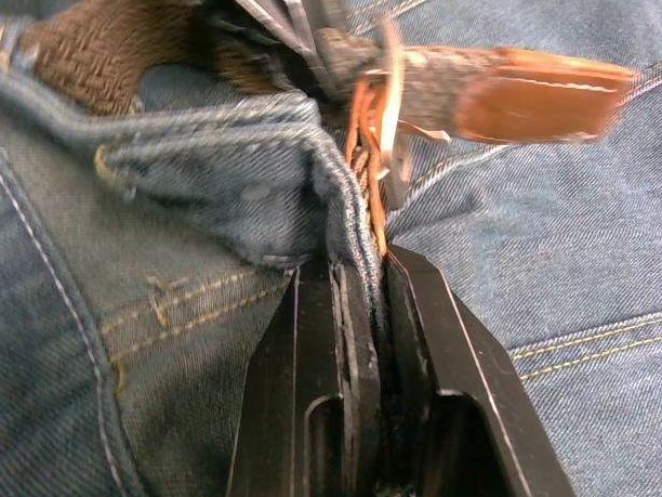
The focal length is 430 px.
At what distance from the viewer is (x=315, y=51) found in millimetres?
99

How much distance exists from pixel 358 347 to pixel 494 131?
0.07 meters

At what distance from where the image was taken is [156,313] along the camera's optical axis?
0.10 meters

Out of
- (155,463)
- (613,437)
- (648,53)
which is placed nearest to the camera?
(155,463)

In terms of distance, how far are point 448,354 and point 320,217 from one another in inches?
1.62

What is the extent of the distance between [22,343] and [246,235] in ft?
0.18

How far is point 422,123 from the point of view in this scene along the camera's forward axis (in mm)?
102

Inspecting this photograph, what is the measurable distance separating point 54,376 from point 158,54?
88 mm

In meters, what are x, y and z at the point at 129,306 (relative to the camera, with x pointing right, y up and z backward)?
(-0.046, -0.013, -0.098)

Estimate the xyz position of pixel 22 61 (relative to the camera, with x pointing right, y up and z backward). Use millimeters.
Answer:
(-73, 44, -100)

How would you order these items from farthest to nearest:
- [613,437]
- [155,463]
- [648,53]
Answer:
[648,53], [613,437], [155,463]

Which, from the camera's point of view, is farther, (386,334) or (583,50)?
(583,50)

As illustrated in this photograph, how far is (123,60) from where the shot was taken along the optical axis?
11.5 centimetres

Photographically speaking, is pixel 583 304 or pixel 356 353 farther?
pixel 583 304

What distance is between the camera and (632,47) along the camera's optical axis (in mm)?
194

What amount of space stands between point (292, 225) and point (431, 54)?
1.90 inches

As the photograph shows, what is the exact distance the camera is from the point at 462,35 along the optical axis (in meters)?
0.18

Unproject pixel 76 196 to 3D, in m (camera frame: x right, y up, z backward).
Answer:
(-0.062, 0.013, -0.103)

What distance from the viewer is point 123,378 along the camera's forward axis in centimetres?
9.3

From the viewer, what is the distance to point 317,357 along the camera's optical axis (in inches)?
2.51

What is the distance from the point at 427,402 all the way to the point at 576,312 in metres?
0.10

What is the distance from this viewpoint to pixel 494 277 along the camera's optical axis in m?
0.13

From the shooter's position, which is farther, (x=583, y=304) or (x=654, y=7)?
(x=654, y=7)
